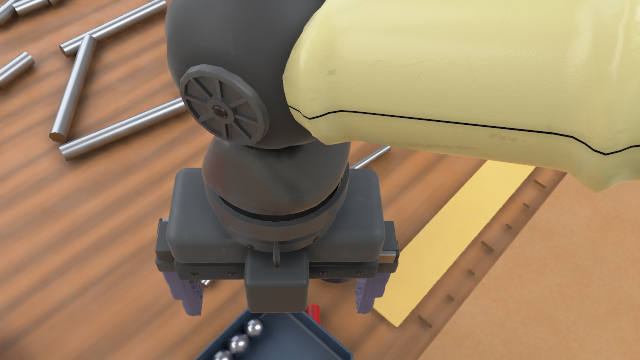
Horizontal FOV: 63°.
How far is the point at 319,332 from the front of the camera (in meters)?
0.588

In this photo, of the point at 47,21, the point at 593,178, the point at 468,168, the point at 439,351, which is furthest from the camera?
the point at 47,21

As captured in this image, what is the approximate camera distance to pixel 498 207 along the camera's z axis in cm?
74.2

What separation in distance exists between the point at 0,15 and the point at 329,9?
958mm

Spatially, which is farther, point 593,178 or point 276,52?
point 276,52

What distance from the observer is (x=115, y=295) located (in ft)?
2.108

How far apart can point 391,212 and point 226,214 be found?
0.521 meters

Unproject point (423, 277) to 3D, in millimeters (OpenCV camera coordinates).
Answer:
(133, 125, 673)

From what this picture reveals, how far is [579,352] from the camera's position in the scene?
2.057 feet

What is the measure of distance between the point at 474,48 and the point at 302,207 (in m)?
0.108

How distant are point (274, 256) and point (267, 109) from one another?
100 millimetres

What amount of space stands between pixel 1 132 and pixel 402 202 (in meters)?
0.600

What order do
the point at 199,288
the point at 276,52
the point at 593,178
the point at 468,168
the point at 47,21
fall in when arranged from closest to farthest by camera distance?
the point at 593,178
the point at 276,52
the point at 199,288
the point at 468,168
the point at 47,21

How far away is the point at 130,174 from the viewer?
2.453ft

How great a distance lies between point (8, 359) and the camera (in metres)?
0.592

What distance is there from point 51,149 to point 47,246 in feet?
0.536

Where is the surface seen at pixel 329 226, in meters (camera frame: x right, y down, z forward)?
(0.005, 0.023, 0.262)

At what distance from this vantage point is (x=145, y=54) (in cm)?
89.2

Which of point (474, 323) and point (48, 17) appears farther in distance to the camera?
point (48, 17)

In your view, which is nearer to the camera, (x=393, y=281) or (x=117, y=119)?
(x=393, y=281)

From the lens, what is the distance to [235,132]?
0.587 feet

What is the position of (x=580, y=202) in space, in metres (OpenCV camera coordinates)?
(0.375, 0.032, 0.755)

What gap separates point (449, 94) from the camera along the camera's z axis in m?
0.136
